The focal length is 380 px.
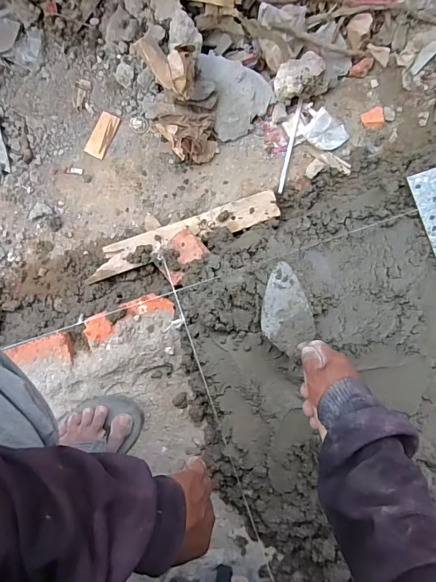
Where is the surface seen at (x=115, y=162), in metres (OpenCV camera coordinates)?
(-0.190, -0.238, 0.697)

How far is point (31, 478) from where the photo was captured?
9.96 inches

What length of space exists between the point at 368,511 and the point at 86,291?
534 millimetres

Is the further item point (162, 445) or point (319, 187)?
point (319, 187)

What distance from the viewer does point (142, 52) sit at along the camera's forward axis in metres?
0.631

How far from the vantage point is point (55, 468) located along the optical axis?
0.871 ft

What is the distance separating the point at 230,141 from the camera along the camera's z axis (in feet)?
2.334

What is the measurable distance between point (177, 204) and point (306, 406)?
1.417ft

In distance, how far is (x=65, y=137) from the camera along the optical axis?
687 mm

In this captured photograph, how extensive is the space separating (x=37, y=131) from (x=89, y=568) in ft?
2.237

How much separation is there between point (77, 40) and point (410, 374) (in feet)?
2.651

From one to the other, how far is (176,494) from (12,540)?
0.121 meters

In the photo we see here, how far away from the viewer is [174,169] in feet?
2.311

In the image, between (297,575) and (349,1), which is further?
(349,1)

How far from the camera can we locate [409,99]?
0.748 meters

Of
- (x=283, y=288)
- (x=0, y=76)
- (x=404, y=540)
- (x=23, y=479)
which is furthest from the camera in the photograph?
(x=0, y=76)

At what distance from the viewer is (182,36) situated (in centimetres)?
64.4

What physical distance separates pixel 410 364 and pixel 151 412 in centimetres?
41.3

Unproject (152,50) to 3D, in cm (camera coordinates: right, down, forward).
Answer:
(-11.1, -40.4, 63.2)

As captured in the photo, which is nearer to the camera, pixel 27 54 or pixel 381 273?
pixel 381 273

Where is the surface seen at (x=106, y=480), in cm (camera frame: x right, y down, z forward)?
(-8.1, 13.8, 27.4)

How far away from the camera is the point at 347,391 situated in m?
0.393

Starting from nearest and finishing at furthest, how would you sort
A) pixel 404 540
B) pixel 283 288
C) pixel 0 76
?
1. pixel 404 540
2. pixel 283 288
3. pixel 0 76
